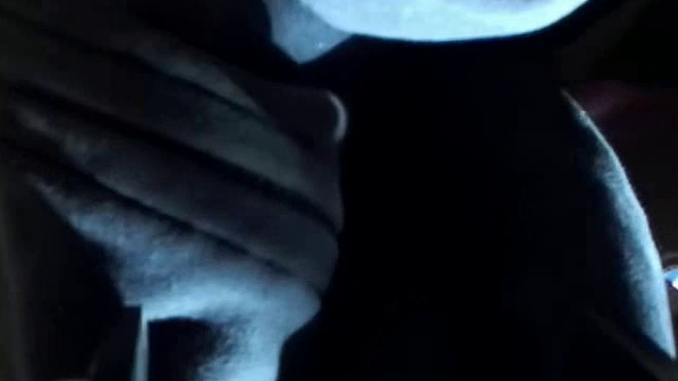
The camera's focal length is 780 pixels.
Q1. Need depth of the jacket at (x=192, y=163) from the camera. Report lengths in millimetres. Just the number.
A1. 168

Q2. If I drew a straight line from the jacket at (x=192, y=163) to pixel (x=25, y=88), how long would it be, in millimetres? Just the number.
A2. 40

Q3. Guess how far pixel (x=114, y=335) is from the lens. Report lengths in millimetres. Just the number.
A3. 137

Q4. Measure how far pixel (x=49, y=275) and pixel (x=219, y=275) are from each other. Report lengths in millimetres. Just the number.
A4. 37

Q5. how far pixel (x=169, y=322) from pixel (x=114, y=335)
Report lengths in millimetres. Just the number.
A5. 33

